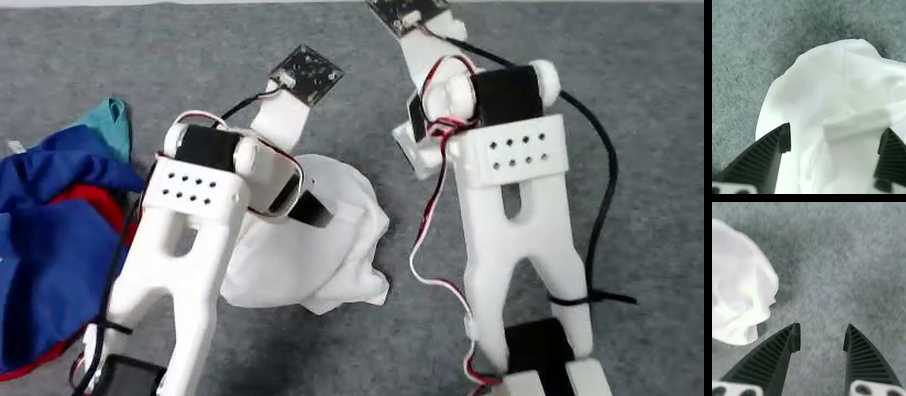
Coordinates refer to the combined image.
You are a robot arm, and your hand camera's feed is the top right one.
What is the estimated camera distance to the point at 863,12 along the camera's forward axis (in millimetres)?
214

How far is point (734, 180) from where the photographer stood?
0.254ft

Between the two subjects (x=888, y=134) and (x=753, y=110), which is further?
(x=753, y=110)

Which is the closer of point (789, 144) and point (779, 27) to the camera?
point (789, 144)

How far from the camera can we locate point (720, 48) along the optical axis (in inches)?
9.17

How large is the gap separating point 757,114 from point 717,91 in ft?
0.204

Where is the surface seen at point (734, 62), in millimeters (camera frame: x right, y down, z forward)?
(-96, -45, 232)

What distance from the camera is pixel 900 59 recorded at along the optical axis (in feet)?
0.698

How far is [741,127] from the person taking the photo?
0.235 m

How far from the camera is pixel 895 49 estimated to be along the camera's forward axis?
21.3 cm

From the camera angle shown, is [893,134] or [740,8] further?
[740,8]

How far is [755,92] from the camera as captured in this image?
0.231m

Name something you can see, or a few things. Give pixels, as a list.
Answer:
- lumpy white shirt (846, 89)

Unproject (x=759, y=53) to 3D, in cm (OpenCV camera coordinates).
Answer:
(-6.3, -5.5, 22.8)

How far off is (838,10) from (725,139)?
0.709 ft

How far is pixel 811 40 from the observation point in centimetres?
22.1

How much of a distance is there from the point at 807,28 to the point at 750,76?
0.309ft

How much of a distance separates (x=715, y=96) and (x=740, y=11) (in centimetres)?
11.5
